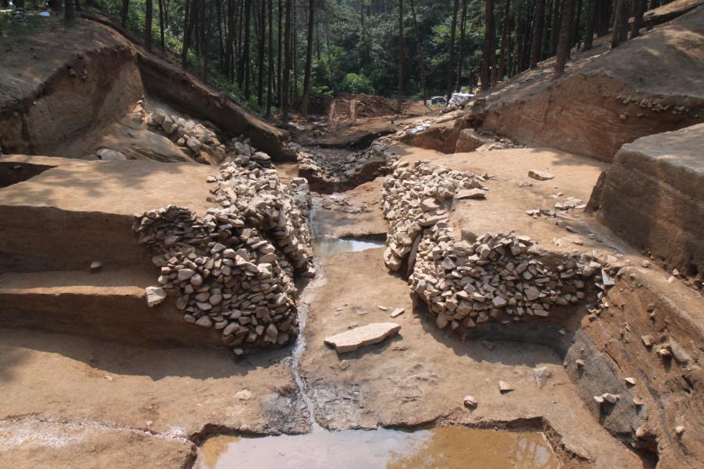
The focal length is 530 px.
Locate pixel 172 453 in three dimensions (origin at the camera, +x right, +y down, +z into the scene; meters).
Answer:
(-1.82, 2.22, 5.35)

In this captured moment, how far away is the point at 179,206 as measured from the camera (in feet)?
24.4

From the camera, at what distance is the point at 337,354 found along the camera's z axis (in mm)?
6915

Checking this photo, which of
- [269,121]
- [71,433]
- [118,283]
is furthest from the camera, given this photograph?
[269,121]

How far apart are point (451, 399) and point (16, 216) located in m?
6.07

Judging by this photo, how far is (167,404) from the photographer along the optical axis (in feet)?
19.7

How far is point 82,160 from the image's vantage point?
899 cm

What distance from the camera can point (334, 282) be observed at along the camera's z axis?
8.84 meters

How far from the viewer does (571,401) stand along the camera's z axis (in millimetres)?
6029

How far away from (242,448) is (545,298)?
4094 millimetres

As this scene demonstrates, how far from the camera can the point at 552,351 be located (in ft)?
22.3

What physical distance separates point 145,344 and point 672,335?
20.1ft

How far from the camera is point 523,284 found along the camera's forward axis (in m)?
6.91

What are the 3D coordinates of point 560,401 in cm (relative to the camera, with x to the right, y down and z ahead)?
(240, 192, 604)

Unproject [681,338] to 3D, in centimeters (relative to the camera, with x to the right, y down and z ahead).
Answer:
(319, 101, 510)

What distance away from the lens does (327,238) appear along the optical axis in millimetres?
11009

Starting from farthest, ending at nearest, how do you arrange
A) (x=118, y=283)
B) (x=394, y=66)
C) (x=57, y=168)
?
(x=394, y=66) > (x=57, y=168) > (x=118, y=283)

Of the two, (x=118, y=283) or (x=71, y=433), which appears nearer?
(x=71, y=433)

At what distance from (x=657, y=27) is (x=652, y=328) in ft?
36.0

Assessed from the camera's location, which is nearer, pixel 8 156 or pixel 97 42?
pixel 8 156

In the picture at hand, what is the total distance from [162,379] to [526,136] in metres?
10.6

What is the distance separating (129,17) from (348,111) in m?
10.5

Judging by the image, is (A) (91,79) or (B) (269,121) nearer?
(A) (91,79)
